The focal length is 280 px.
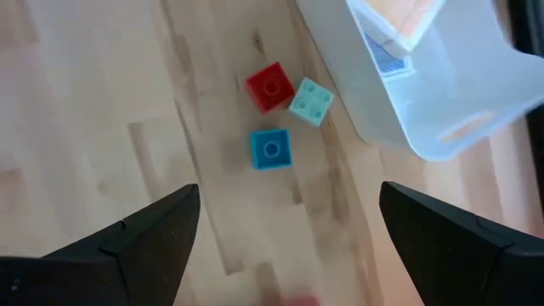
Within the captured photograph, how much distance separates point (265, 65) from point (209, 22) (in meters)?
0.061

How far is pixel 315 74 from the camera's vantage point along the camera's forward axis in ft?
0.861

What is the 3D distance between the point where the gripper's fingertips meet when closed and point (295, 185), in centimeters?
15.6

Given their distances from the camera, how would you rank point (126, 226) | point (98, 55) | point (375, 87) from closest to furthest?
point (126, 226), point (375, 87), point (98, 55)

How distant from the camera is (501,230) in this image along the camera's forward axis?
0.219ft

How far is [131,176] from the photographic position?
0.777ft

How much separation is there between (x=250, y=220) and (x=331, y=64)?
160mm

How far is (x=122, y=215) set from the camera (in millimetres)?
237

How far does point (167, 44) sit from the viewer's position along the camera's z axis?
23.7cm

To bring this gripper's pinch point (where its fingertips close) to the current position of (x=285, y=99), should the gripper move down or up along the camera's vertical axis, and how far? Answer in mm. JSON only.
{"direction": "up", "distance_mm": 63}

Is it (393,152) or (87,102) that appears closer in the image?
(87,102)

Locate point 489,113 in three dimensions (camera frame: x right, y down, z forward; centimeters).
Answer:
(18.5, -3.3, 23.3)

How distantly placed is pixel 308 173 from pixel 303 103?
68mm

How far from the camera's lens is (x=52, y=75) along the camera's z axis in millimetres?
222

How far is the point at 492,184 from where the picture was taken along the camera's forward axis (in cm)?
30.5

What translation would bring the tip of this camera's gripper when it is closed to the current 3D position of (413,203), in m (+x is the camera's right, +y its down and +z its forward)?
(0.034, -0.002, -0.023)

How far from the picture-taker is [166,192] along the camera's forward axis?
243 mm

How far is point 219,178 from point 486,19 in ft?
0.878

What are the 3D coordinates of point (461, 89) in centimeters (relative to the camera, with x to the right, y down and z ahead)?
(19.5, -6.4, 28.1)

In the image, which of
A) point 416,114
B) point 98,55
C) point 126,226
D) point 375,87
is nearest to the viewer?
point 126,226

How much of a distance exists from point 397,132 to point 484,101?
11.5 centimetres

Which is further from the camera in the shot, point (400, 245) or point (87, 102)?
point (87, 102)

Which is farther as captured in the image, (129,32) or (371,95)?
(129,32)

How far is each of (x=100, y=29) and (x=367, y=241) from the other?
312 mm

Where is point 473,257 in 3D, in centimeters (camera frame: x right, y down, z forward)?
(4.8, 2.5, 6.5)

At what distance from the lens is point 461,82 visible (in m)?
0.280

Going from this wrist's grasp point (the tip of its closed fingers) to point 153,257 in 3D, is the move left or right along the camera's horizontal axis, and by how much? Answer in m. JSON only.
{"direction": "left", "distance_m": 0.041}
